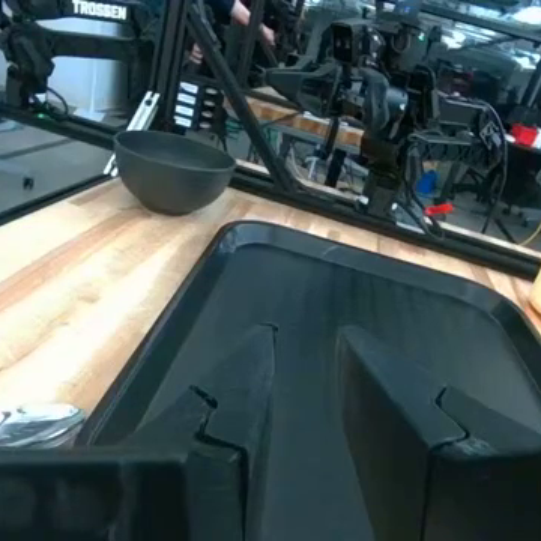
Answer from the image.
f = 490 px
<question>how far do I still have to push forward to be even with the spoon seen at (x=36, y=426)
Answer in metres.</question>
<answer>Around 0.116 m.</answer>
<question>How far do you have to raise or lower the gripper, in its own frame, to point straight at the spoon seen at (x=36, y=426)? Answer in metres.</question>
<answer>Down 0.112 m.</answer>
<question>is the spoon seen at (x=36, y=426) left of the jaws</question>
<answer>Yes.</answer>
